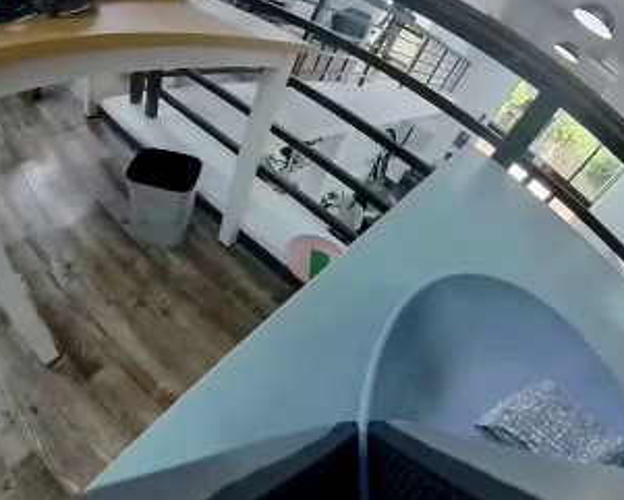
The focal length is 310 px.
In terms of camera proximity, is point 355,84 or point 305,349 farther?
point 355,84

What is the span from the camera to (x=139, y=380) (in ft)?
2.646

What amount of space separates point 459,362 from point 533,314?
0.065 meters

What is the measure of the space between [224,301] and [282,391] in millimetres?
980

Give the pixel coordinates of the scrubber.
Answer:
[562,418]

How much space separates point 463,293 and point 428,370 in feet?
0.156

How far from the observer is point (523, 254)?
0.339m

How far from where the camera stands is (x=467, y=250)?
28.9 cm

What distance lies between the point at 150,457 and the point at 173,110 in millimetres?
1777

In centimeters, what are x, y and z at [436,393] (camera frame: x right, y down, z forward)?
(6.4, 7.6, 14.7)

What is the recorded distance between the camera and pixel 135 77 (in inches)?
55.26

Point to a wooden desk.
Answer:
[83, 46]

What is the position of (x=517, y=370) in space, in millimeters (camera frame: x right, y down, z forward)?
(129, 76, 164)

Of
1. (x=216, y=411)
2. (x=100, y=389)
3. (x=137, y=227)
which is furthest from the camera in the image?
(x=137, y=227)

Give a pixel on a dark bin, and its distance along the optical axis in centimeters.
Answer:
(164, 191), 93.2 centimeters

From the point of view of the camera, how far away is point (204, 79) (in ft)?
3.864

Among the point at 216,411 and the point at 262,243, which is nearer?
the point at 216,411

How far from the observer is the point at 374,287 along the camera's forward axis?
203mm

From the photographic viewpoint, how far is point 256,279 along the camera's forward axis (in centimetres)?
117.0

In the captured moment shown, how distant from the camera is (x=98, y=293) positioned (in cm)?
93.1
